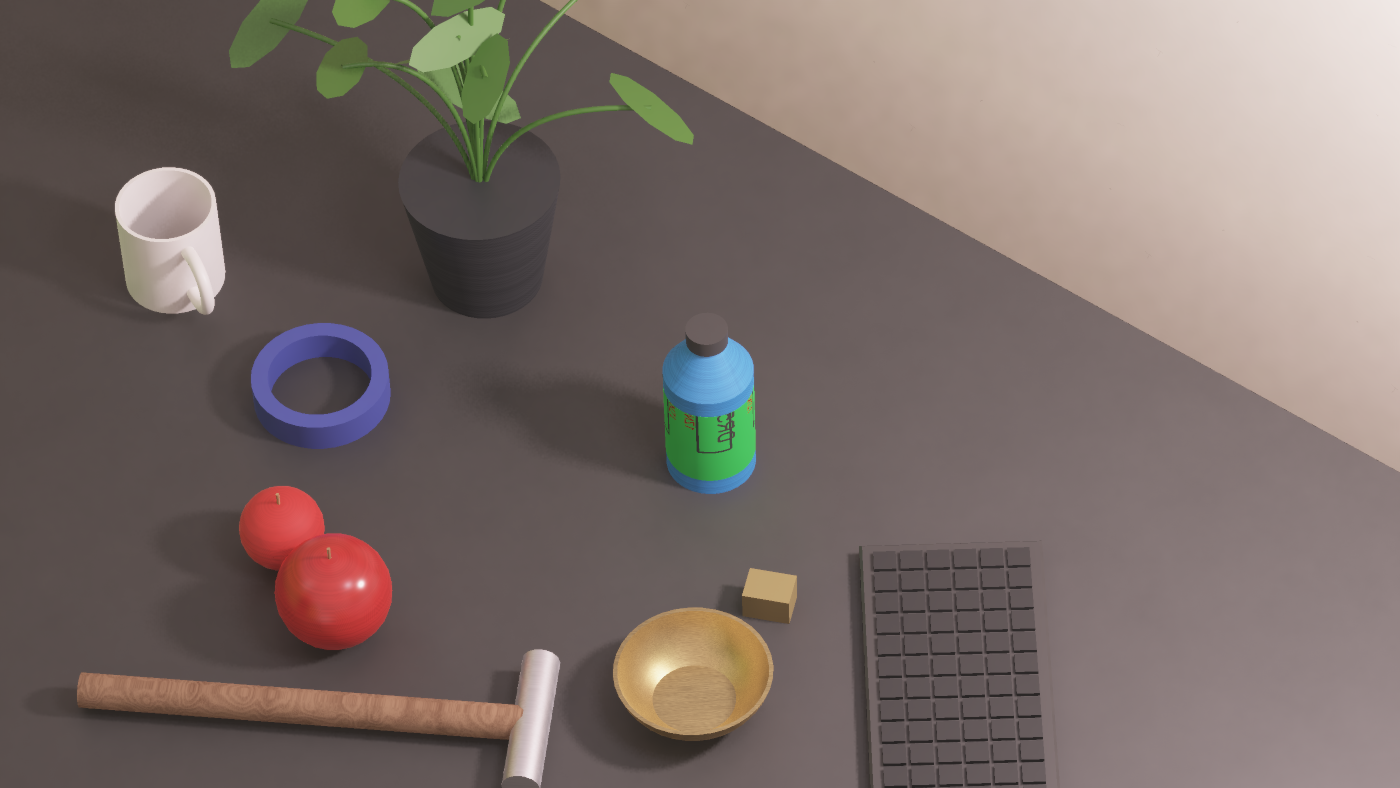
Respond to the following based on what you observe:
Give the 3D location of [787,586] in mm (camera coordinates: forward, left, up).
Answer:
(3968, -62, -136)

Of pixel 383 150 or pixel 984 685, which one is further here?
pixel 383 150

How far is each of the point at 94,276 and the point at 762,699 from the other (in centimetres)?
65.9

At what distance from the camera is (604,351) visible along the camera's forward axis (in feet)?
13.598

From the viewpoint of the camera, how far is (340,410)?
4.082 metres

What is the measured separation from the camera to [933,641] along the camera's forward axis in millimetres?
3941

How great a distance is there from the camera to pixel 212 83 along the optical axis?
4.330m

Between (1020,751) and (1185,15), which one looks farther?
(1185,15)

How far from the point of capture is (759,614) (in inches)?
156.52

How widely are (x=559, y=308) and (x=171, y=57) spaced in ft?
1.321

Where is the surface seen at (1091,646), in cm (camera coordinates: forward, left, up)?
(395.7, -27.5, -17.7)

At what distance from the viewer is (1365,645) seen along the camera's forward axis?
395.1cm

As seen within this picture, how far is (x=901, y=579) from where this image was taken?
3978 mm

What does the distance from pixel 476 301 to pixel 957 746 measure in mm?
534

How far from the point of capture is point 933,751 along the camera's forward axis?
12.728 ft

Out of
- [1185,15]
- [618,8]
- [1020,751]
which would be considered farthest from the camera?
[618,8]

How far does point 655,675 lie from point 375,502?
262mm
